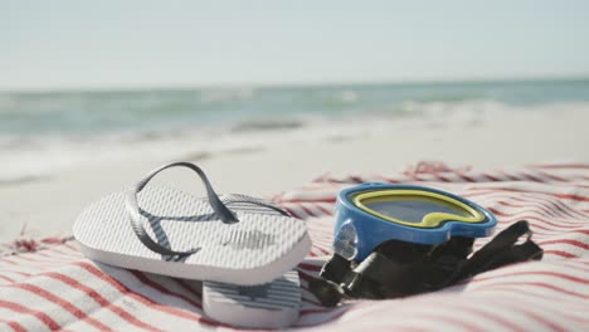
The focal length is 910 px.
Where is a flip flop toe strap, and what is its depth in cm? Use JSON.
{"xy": [140, 218], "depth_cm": 91.6}
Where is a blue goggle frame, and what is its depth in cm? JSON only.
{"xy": [389, 228], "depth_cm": 88.2}
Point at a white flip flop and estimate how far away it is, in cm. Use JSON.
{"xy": [191, 233], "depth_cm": 90.9}
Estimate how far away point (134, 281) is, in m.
0.926
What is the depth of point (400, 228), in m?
0.876
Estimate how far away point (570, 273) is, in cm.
85.7
